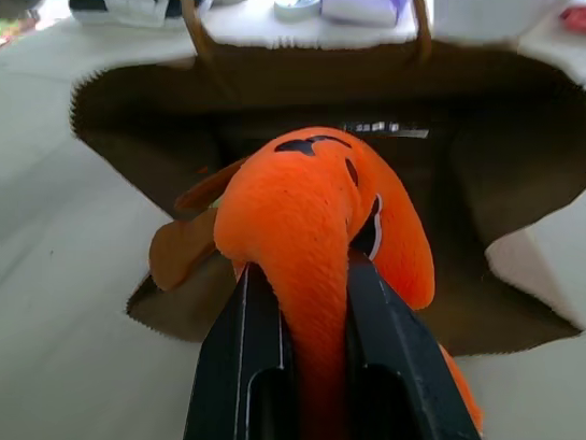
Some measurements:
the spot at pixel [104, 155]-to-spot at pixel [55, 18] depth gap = 0.49 m.
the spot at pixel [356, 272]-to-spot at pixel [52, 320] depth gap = 0.15 m.
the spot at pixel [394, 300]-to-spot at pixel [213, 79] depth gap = 0.09 m.
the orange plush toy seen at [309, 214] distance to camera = 0.07 m.
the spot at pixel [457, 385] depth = 0.06 m.
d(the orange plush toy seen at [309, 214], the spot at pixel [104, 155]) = 0.11 m.
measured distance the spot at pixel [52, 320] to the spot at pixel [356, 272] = 0.21 m.
